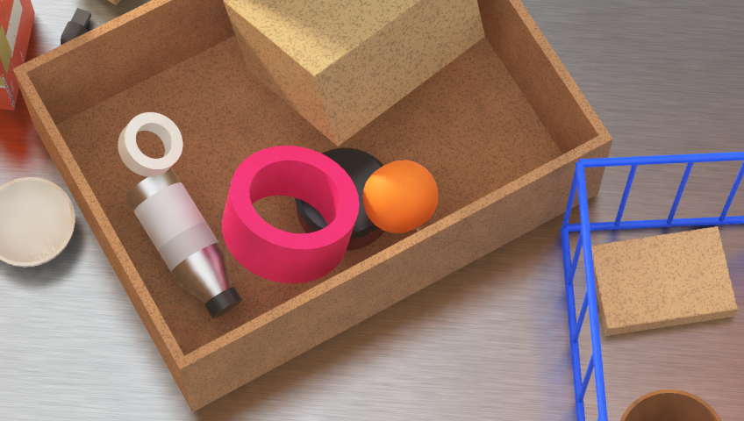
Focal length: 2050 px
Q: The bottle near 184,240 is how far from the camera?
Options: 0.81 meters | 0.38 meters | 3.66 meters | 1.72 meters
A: 1.72 meters
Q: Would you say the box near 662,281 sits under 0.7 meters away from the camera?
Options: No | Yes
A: No
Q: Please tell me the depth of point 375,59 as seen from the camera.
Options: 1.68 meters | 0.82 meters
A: 1.68 meters
